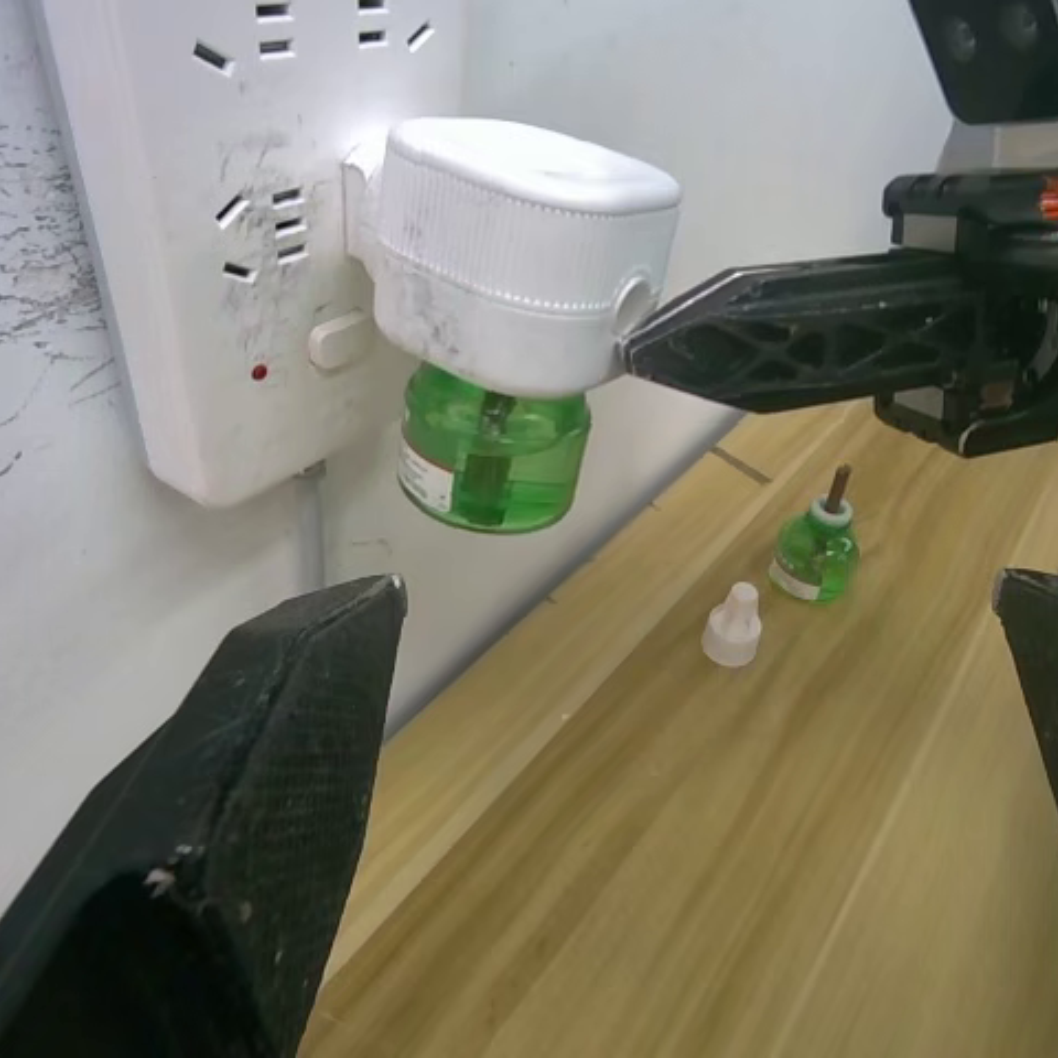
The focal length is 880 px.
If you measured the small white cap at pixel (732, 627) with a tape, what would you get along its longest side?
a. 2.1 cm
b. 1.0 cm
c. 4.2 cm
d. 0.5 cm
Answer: c
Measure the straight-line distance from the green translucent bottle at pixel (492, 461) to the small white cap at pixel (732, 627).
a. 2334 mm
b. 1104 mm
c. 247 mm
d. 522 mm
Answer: c
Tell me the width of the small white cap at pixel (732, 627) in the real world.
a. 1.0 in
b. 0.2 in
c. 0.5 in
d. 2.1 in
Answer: a
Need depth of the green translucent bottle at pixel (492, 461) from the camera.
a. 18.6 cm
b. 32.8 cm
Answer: a
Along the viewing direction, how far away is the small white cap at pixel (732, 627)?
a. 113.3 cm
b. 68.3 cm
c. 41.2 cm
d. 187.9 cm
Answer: c
